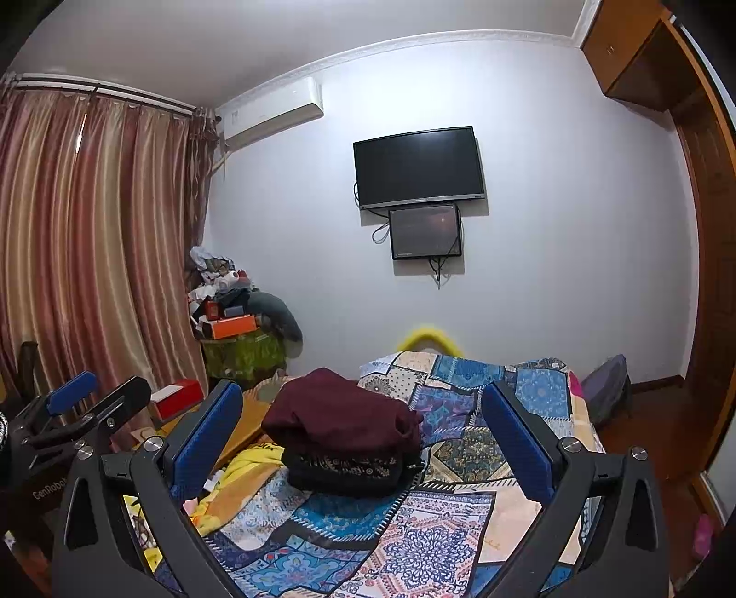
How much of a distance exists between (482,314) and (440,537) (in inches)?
49.57

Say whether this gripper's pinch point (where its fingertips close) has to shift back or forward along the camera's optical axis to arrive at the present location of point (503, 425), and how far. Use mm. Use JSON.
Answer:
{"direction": "back", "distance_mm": 23}

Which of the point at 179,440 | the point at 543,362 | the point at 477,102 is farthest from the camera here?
the point at 477,102

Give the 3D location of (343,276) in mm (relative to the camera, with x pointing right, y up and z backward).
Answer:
(-89, 170, -1644)

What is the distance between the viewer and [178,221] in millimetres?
1502

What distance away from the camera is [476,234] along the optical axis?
1.375 m

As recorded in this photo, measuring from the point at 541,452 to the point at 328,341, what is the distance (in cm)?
169.3

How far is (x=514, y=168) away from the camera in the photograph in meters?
1.233

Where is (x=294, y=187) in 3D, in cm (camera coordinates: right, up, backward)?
(-40.5, 74.3, -164.3)

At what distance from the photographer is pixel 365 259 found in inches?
62.57

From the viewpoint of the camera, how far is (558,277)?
1260 mm

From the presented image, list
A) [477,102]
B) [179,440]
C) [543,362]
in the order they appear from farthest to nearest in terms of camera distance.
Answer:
[477,102] > [543,362] > [179,440]

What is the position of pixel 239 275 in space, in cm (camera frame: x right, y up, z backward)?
(-73.0, 18.4, -161.7)

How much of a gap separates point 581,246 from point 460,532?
1529 millimetres

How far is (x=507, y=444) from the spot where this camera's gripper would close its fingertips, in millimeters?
75

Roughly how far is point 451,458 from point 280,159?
1861mm

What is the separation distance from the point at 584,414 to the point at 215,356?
5.535 ft

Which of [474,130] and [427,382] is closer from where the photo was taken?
[427,382]

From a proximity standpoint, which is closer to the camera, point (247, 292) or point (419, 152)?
point (419, 152)

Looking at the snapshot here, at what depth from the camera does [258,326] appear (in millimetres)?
1542

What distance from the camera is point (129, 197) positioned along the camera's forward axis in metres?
1.138

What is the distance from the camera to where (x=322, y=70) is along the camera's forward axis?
1432 mm

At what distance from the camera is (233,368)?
1.430 meters

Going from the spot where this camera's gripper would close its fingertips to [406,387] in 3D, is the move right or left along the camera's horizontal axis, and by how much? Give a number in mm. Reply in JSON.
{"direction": "right", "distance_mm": 140}

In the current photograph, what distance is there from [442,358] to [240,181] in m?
1.767

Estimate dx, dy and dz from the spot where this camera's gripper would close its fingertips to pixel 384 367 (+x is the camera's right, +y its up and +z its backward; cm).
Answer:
(8.0, -15.8, -73.2)

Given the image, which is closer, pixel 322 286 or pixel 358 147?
pixel 358 147
